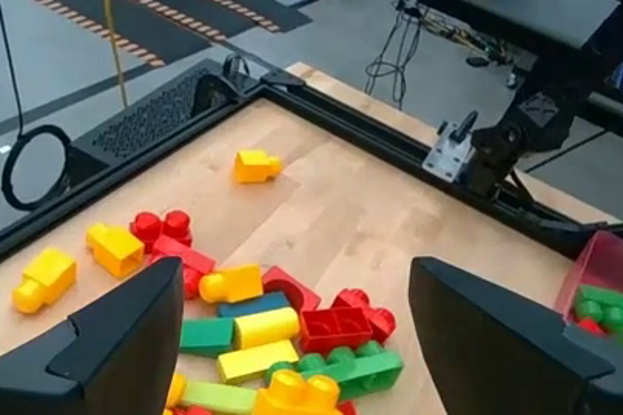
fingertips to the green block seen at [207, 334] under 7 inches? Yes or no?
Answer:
No.
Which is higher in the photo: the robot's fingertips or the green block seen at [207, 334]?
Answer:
The robot's fingertips.
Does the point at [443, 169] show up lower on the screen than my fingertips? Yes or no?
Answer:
No.
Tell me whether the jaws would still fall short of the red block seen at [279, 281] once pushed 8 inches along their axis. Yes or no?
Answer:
Yes.
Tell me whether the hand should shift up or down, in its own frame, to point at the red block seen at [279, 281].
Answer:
Down.
